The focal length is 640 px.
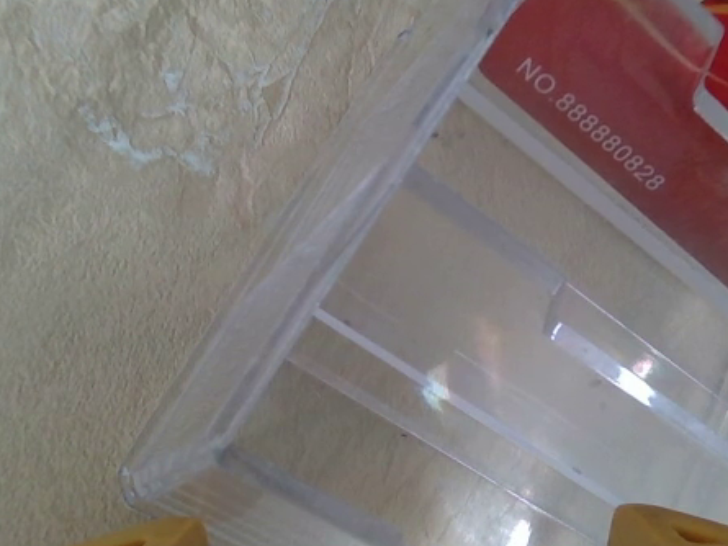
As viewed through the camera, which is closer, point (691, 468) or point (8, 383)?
point (8, 383)

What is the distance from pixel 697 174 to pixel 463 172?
44mm

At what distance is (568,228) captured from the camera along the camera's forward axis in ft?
0.424

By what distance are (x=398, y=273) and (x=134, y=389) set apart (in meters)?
0.049

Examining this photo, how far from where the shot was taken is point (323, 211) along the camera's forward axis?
0.372ft

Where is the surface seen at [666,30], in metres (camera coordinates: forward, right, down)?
(0.075, 0.036, -0.029)

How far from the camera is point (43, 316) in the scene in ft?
0.327

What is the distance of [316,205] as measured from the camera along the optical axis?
0.372ft

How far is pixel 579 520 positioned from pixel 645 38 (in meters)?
0.093

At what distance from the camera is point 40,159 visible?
101 millimetres

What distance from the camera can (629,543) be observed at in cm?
8.3

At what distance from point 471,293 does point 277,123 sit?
0.047 meters

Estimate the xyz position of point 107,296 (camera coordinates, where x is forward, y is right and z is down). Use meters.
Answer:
(0.103, -0.040, 0.004)

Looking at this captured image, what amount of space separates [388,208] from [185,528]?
6.3cm

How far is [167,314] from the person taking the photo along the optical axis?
0.105 m

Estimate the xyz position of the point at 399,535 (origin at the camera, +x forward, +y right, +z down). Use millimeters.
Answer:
(114, 7, 48)

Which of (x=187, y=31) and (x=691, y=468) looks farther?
(x=691, y=468)

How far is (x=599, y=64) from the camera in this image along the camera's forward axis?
0.273 feet

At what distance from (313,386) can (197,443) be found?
0.070 feet

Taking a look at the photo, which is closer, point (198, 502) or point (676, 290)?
point (198, 502)

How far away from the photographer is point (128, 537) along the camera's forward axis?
0.277ft
